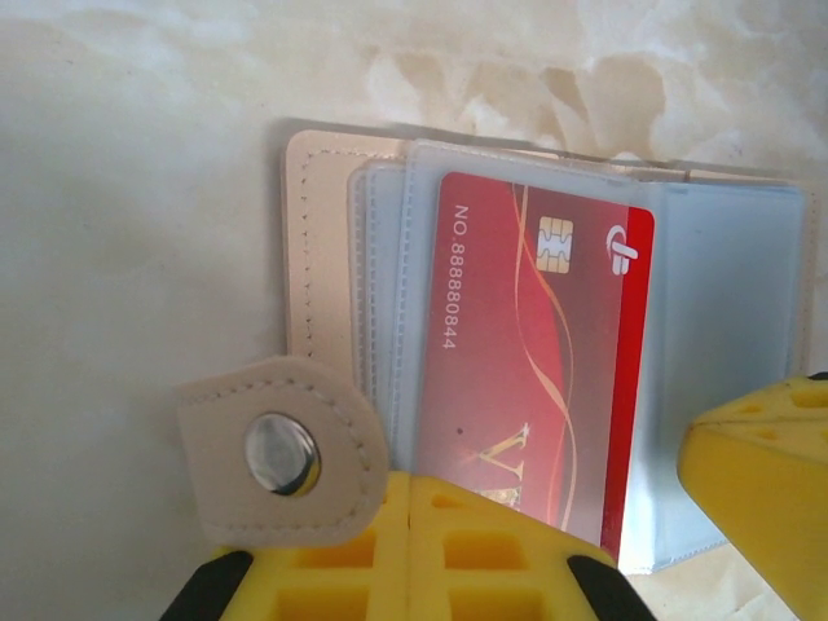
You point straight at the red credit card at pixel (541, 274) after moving 2.6 centimetres to the right and 3.4 centimetres up.
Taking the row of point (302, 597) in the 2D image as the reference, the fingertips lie above it.
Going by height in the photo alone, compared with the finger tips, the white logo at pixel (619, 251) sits higher.
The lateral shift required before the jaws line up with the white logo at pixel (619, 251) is 4.6 centimetres to the right.
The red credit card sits 10.3 centimetres from the camera.
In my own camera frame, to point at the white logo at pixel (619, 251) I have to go up.
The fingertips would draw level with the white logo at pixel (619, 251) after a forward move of 3.8 centimetres.
